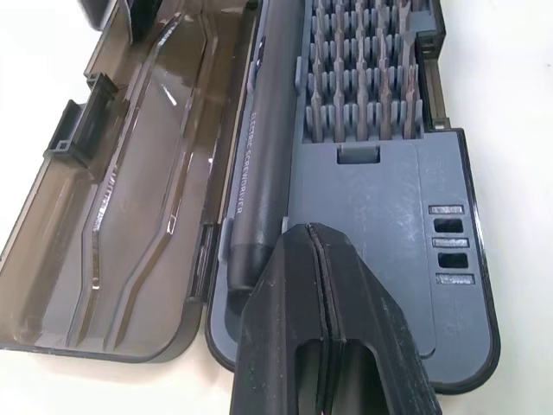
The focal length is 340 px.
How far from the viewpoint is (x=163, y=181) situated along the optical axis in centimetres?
14.2

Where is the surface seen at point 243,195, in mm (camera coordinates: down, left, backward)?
(-4, 10, -103)

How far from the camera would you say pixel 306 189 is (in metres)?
0.11

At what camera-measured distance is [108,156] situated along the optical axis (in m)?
0.16

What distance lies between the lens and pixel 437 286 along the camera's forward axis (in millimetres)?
90

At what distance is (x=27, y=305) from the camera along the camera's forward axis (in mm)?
134

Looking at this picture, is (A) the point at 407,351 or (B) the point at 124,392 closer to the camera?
(A) the point at 407,351

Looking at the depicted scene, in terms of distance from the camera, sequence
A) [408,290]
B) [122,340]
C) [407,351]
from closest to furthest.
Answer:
[407,351] < [408,290] < [122,340]

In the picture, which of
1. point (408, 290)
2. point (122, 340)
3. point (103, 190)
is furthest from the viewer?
point (103, 190)

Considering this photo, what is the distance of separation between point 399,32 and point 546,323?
0.11m

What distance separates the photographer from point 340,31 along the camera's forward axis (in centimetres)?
13.1

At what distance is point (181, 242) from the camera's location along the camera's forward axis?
12.6 cm

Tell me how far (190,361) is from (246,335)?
0.06m

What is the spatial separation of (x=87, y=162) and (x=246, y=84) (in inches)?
3.28

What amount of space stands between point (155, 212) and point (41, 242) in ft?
0.18

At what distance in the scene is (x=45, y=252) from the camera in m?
0.14

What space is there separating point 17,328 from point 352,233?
0.431 feet

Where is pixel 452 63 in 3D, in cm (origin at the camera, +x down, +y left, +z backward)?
(-6.0, -7.3, -14.0)

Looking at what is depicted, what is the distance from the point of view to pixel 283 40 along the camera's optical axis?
12.8 cm

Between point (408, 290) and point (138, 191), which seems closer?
point (408, 290)

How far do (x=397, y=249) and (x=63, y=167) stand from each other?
5.89 inches

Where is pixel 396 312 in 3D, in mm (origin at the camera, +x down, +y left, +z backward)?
(20, -23, -64)
